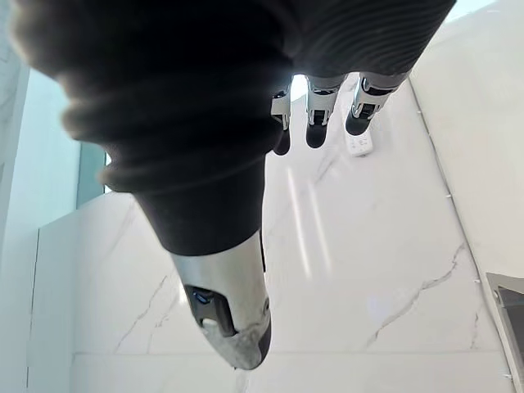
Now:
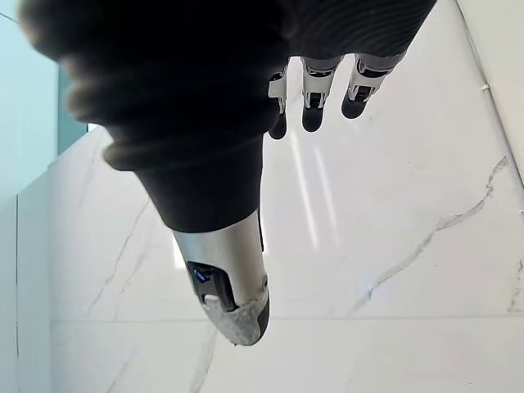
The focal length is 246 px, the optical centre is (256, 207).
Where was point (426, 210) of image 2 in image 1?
[414, 275]
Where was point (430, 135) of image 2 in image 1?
[414, 221]
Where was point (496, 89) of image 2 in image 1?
[456, 198]
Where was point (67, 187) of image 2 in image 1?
[98, 227]
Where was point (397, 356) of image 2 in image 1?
[396, 382]
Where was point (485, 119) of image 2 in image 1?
[450, 215]
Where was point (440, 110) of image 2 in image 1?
[420, 205]
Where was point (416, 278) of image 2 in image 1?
[408, 324]
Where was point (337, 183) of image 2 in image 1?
[349, 249]
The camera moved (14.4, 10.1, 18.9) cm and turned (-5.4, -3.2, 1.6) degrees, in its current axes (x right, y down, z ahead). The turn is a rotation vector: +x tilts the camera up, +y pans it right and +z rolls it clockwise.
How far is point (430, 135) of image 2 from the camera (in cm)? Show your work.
Same point in image 1: (414, 221)
Lens distortion: small
With the camera's turn undone = (414, 221) rotated by (5.4, 3.2, -1.6) degrees = (434, 193)
Shift in y = 193 - 135 = 58 px
Pixels from centre = 193 - 207 = -14 px
Depth = (focal length · move down - pixels from centre · move ahead) / shift = (246 · 10.1 - (-14) · 18.9) / 58 = (2484.6 - (-264.6)) / 58 = 2749.2 / 58 = 47.4 cm
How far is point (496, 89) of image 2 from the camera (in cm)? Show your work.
Same point in image 1: (456, 198)
Lens distortion: small
With the camera's turn undone = (456, 198) rotated by (5.4, 3.2, -1.6) degrees = (481, 167)
Shift in y = 167 - 89 = 78 px
Pixels from centre = 167 - 207 = -40 px
Depth = (focal length · move down - pixels from centre · move ahead) / shift = (246 · 10.1 - (-40) · 18.9) / 78 = (2484.6 - (-756)) / 78 = 3240.6 / 78 = 41.5 cm
